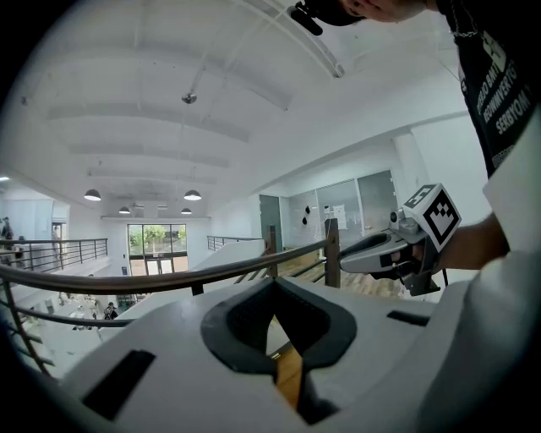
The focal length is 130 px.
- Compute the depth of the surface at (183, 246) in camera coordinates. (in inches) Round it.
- 240 in
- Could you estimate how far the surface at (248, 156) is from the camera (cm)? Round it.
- 338 cm
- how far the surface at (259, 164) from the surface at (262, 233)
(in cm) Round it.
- 219 cm
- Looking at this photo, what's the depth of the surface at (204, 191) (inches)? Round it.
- 242 in
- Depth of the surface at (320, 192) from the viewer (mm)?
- 4053 mm
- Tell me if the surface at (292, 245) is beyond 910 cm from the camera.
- No
